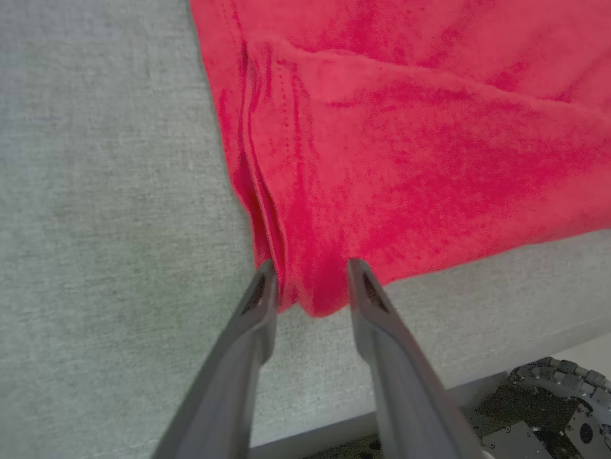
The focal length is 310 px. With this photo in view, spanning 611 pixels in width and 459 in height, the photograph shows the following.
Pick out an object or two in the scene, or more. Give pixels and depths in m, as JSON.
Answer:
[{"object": "red shirt", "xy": [442, 159], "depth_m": 0.127}]

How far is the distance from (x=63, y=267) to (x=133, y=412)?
5.4cm

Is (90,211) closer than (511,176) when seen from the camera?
Yes

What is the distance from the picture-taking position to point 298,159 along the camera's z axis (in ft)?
0.35

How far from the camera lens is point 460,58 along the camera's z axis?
0.14m

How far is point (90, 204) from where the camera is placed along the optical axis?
97 millimetres

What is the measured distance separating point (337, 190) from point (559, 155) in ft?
0.40

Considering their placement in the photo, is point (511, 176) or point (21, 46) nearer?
point (21, 46)

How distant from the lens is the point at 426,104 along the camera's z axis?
127mm

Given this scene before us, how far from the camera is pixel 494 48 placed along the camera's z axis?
0.462 feet

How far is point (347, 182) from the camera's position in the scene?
0.371 ft

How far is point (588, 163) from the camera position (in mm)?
153

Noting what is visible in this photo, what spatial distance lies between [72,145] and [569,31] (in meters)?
0.24

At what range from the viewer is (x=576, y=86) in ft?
0.52

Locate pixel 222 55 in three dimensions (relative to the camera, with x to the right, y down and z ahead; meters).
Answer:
(-0.029, -0.061, 0.105)

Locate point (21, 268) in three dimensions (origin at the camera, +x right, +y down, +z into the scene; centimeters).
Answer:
(-8.7, 1.2, 9.2)

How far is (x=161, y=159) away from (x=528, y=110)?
16.2cm
